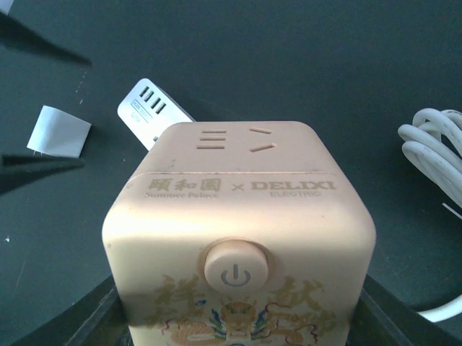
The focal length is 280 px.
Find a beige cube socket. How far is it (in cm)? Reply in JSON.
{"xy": [242, 238], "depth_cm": 5.4}
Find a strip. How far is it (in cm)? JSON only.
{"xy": [153, 108], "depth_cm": 27.2}
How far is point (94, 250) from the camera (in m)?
0.301
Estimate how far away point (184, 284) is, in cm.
6.1
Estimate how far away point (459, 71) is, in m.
0.206
